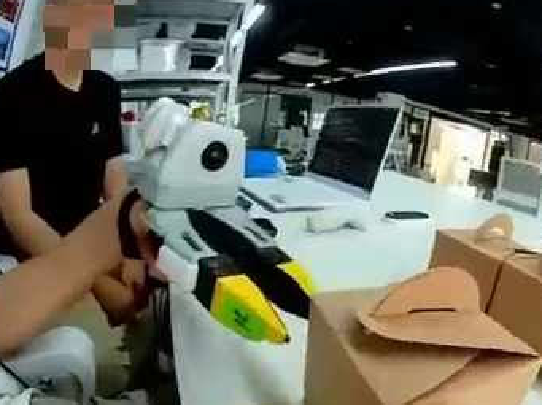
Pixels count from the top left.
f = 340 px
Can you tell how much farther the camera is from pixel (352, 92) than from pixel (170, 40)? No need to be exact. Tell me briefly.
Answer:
Subtracting the depth of pixel (170, 40) from that of pixel (352, 92) gives 12ft.
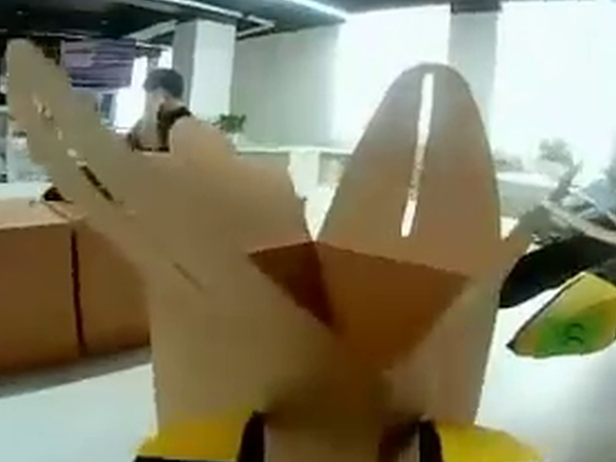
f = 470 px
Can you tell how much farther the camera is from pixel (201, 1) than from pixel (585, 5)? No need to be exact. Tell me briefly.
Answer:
Subtracting the depth of pixel (585, 5) from that of pixel (201, 1) gives 5ft.
